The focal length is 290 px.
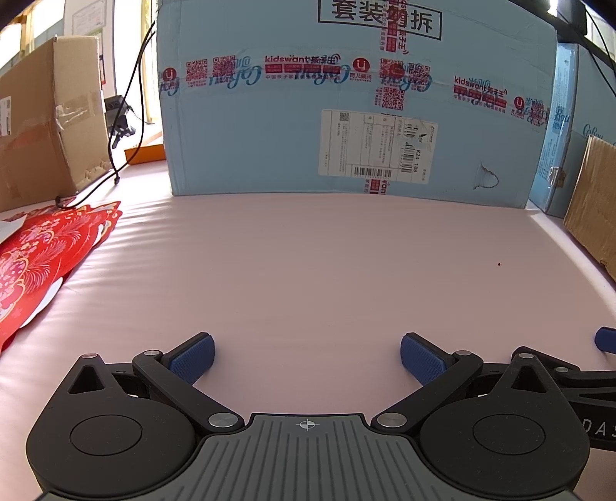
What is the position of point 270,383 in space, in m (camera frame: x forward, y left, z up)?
(0.138, 0.020, -0.060)

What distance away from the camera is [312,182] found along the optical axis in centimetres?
31.5

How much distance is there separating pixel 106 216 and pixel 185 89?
174mm

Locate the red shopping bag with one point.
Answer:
(35, 262)

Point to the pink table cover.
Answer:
[308, 270]

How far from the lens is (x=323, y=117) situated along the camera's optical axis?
0.892ft

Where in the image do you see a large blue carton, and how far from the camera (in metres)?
(354, 100), 0.260 metres

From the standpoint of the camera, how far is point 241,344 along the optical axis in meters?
0.157

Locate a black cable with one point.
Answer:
[140,88]

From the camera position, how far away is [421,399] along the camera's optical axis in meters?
0.067

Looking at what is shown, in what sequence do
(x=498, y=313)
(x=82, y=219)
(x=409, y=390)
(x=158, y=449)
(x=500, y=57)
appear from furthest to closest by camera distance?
(x=82, y=219), (x=500, y=57), (x=498, y=313), (x=409, y=390), (x=158, y=449)

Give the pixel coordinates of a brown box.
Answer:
(46, 116)

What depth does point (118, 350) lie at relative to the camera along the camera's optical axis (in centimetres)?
14.5

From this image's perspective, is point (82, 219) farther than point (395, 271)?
Yes

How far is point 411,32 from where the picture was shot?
209 mm

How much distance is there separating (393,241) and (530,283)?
5.38 inches

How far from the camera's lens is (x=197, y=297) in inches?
7.30

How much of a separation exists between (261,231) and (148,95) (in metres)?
2.075

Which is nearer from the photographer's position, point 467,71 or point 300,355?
point 300,355

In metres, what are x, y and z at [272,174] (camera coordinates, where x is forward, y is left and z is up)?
(0.308, 0.041, 0.103)

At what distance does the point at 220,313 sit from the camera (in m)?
0.175

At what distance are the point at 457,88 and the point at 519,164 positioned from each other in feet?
0.446
